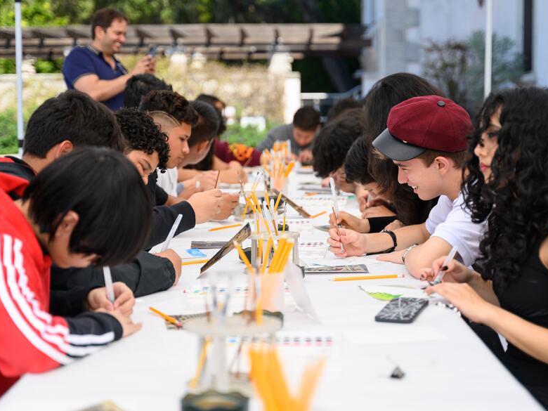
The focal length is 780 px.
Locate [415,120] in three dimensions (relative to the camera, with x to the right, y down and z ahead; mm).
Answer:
(447, -268, 2458)

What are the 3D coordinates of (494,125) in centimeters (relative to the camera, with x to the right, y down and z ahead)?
(54, -20, 191)

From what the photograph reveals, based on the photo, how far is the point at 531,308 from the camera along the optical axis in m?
1.85

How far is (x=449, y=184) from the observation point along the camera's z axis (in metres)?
2.56

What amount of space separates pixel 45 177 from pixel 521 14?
40.2 feet

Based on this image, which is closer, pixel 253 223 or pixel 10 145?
pixel 253 223

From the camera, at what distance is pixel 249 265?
1.86 m

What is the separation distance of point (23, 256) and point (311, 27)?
15942 mm

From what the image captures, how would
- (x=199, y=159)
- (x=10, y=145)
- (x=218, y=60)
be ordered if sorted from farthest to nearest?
(x=218, y=60), (x=10, y=145), (x=199, y=159)

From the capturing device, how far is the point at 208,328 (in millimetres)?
1176

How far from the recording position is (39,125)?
2.17 m

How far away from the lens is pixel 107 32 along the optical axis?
5445mm

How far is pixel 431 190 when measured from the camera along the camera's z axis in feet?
8.43

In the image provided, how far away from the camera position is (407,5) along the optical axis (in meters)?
14.8

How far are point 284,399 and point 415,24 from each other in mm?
14486

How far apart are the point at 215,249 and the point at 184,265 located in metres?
0.31

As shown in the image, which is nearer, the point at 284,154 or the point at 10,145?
the point at 284,154

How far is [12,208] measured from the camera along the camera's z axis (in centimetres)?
156

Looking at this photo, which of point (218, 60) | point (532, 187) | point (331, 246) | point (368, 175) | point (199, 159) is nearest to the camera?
point (532, 187)

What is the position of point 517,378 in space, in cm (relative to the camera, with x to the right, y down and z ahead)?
(60, 43, 192)

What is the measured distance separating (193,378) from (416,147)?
136cm

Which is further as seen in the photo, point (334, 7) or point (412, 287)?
point (334, 7)

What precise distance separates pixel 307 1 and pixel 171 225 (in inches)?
838
